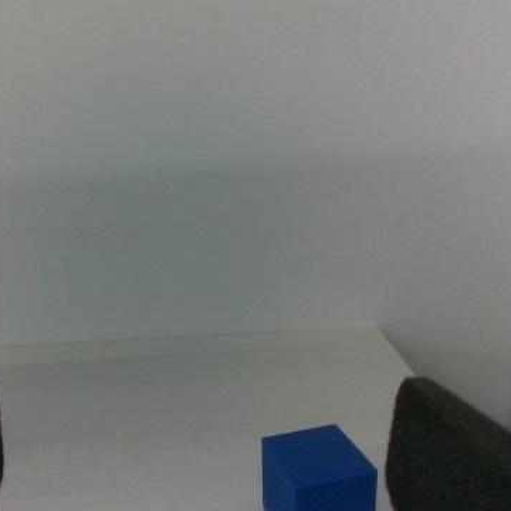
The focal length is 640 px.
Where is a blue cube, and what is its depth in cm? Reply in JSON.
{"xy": [318, 469], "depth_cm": 34.4}
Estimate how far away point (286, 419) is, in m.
0.52
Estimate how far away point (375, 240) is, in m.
0.64
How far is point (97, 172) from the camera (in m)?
0.62
